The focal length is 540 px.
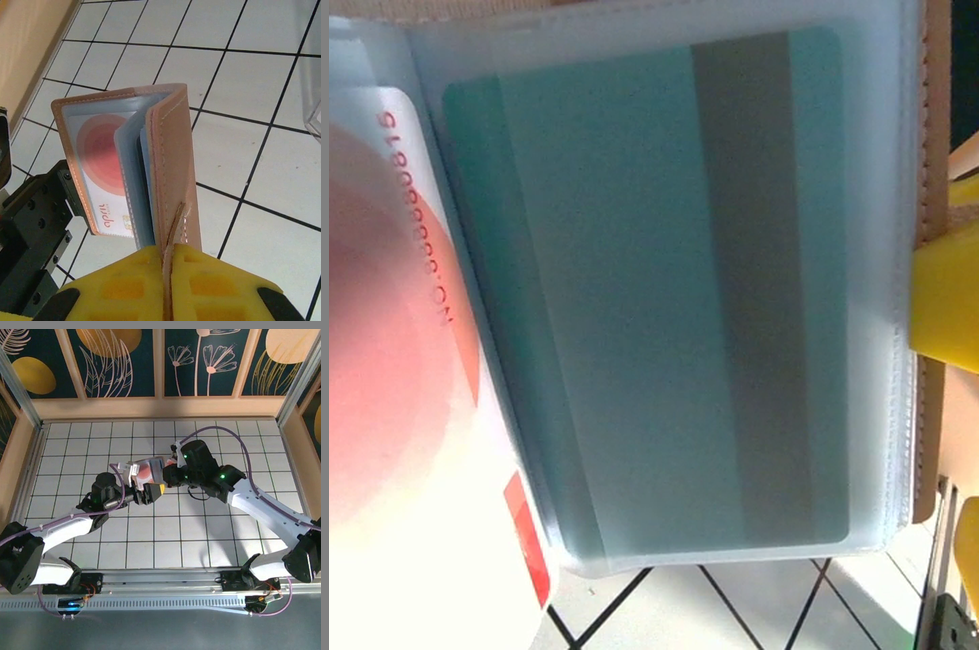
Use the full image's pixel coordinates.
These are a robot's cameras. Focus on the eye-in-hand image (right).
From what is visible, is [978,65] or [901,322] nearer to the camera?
[901,322]

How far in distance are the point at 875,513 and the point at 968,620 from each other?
50.5 cm

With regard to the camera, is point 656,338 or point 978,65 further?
point 978,65

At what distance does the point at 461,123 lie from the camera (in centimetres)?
7.6

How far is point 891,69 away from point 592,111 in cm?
4.0

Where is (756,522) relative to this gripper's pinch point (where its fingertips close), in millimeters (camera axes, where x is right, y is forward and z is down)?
(13, 5, 2)

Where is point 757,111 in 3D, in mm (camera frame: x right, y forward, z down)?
(14, 72, -29)

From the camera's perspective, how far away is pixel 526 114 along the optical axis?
0.07 meters

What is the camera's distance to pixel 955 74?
1.911 ft

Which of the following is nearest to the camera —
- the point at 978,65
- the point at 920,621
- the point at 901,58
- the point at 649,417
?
the point at 901,58

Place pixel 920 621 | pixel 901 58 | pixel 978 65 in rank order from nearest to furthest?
pixel 901 58, pixel 920 621, pixel 978 65

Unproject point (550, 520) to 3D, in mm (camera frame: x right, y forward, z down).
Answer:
(-20, 103, 37)

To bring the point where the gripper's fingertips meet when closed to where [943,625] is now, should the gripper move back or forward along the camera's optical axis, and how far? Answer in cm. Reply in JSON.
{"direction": "forward", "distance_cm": 34.8}

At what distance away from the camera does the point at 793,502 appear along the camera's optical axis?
0.313ft

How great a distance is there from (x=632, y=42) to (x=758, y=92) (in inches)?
0.71

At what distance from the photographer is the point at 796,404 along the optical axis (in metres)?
0.09

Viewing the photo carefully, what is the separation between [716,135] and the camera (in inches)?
2.85

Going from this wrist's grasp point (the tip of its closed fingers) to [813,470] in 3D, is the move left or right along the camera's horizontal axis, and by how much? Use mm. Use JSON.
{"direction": "right", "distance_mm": 22}

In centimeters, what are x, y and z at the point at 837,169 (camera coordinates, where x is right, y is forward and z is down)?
(2.6, 7.3, -2.2)

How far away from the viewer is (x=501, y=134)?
0.248 feet

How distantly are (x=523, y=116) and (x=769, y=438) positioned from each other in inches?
2.48

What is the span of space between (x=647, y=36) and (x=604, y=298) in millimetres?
37

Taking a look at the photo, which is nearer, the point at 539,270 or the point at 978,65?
the point at 539,270

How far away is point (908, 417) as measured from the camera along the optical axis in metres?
0.09

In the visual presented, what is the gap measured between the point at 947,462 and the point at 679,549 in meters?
0.69

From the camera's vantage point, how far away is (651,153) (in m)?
0.07

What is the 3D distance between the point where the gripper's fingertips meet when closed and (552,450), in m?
0.03
